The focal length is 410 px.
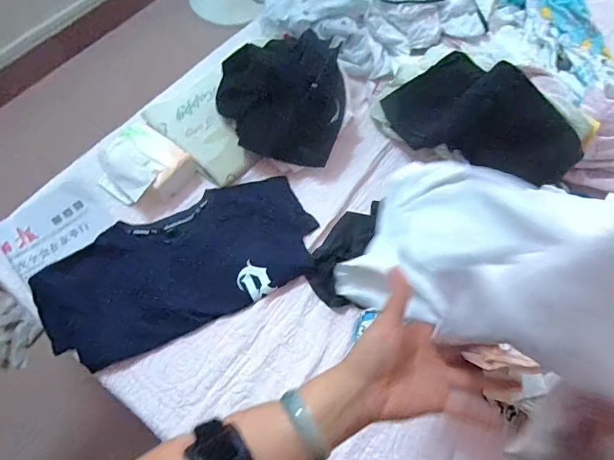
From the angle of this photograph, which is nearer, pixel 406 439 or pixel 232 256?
pixel 406 439

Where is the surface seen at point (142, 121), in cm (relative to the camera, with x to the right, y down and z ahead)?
(-31.6, -21.1, 82.9)

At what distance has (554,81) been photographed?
34.44 inches

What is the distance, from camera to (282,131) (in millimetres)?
801

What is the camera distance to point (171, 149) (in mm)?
764

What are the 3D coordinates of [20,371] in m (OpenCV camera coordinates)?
(-0.764, 0.381, 1.171)

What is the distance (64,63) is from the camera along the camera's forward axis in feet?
5.216

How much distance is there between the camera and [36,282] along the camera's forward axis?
0.702m

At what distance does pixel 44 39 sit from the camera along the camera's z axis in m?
1.480

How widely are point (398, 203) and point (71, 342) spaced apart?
0.575 meters

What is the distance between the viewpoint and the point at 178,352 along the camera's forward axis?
0.682 metres

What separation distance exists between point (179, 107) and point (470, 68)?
0.567m

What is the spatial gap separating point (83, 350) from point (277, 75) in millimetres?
586

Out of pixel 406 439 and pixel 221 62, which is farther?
pixel 221 62

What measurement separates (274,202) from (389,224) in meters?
0.372

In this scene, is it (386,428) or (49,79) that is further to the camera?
(49,79)

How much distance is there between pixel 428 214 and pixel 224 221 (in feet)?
1.469

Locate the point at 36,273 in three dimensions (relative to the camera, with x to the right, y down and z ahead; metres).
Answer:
(-0.439, 0.072, 0.710)

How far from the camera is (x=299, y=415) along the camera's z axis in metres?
0.312

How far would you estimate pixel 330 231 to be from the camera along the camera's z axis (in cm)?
75.8

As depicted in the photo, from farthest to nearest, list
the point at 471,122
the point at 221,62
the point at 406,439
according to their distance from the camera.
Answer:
the point at 221,62 > the point at 471,122 > the point at 406,439

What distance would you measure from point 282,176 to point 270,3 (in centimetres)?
41.4

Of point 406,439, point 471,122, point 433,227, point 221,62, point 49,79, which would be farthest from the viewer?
point 49,79
